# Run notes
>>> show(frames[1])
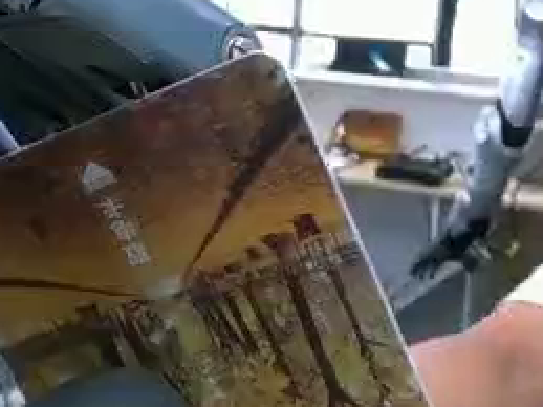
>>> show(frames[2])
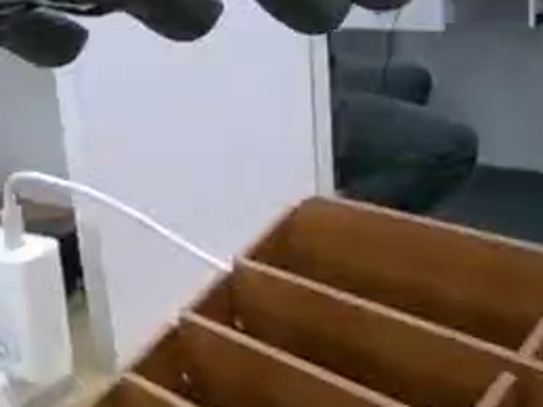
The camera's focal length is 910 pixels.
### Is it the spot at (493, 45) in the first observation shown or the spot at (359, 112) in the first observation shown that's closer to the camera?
The spot at (359, 112) in the first observation shown.

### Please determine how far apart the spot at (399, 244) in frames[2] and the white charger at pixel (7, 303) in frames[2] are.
20 centimetres.

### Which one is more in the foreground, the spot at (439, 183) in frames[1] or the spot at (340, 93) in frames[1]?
The spot at (439, 183) in frames[1].

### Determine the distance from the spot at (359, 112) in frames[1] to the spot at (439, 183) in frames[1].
50 centimetres.

